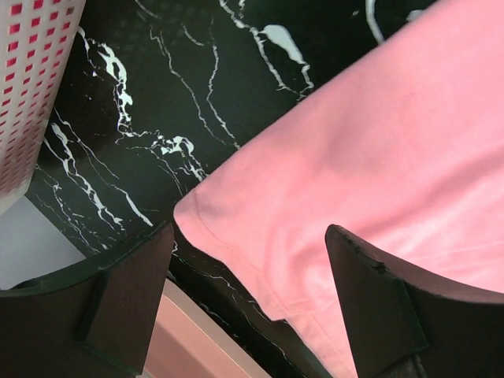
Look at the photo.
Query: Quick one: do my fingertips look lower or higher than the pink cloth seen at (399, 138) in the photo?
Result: Lower.
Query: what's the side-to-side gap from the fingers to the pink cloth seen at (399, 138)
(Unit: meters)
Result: Right 0.076 m.
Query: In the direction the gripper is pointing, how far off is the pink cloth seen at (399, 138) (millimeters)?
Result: About 40 mm.
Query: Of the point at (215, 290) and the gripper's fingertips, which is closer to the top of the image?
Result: The gripper's fingertips.
